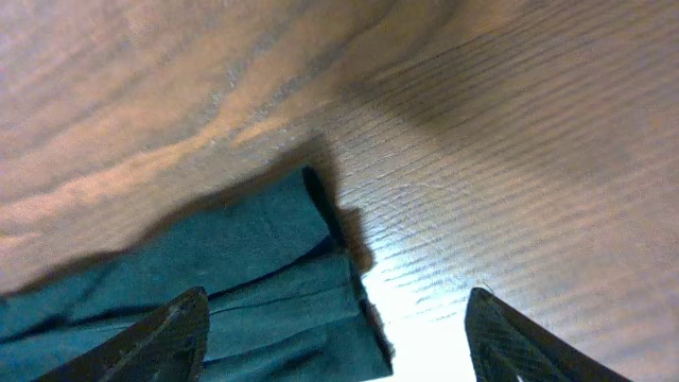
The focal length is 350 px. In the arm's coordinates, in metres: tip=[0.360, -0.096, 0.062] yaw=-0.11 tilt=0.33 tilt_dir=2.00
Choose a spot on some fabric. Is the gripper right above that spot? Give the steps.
Fabric: pixel (258, 249)
Spot straight below the gripper: (363, 239)
Gap right in the image ≈ -0.054 m
Gap up in the image ≈ -0.009 m
Image right, in the arm's axes = (cos(yaw), sin(yaw)) = (cos(-0.11), sin(-0.11)) = (0.994, -0.110)
Image up, in the arm's axes = (-sin(yaw), cos(yaw)) = (0.110, 0.994)
Move = gap right × image right + gap up × image up = -0.054 × (0.994, -0.110) + (-0.009) × (0.110, 0.994) = (-0.055, -0.003) m
New position = tip + move = (0.360, -0.096) + (-0.055, -0.003) = (0.305, -0.099) m
Distance to move = √((-0.055)² + (-0.003)²) = 0.055 m
Lined up (within 0.02 m)? 0.055 ≥ 0.02, so no
